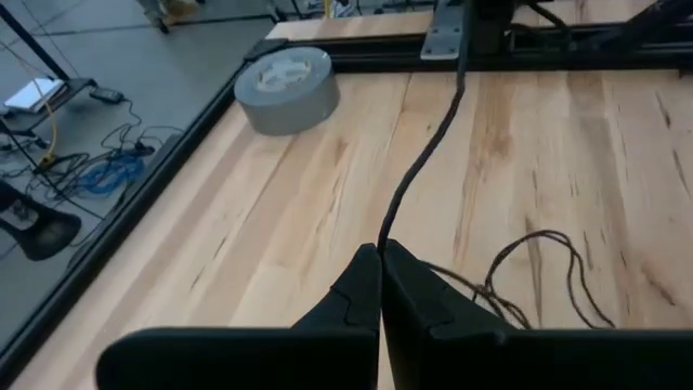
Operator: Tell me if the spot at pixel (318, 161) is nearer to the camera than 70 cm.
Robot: yep
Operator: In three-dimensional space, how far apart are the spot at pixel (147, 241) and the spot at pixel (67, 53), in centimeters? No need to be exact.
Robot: roughly 356 cm
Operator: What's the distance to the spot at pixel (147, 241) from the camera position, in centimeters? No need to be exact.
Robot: roughly 39 cm
